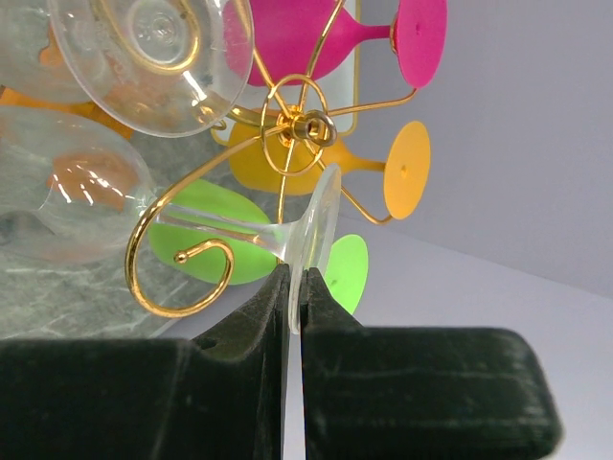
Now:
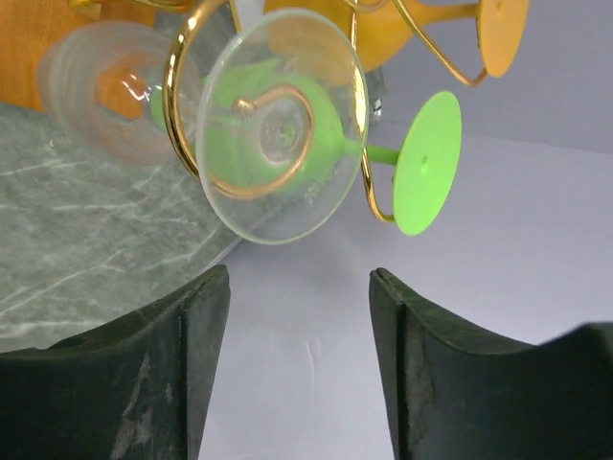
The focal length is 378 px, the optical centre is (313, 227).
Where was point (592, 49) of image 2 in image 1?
[501, 185]
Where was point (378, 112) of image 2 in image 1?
hidden
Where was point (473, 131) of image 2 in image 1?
[411, 235]
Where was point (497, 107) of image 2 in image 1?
[431, 218]
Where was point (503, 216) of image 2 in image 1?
[427, 316]
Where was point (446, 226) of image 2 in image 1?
[378, 320]
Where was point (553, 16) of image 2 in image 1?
[472, 155]
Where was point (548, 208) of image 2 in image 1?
[465, 313]
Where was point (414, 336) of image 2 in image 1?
on the gripper
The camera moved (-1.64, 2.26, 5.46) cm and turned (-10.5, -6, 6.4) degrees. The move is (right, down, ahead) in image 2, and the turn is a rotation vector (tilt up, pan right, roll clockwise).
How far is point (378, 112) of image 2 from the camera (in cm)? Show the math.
In image 1: hidden, so can't triangulate
Depth: about 75.4 cm
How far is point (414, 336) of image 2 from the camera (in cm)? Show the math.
In image 1: it moves with the camera, so can't triangulate
Depth: about 8.8 cm
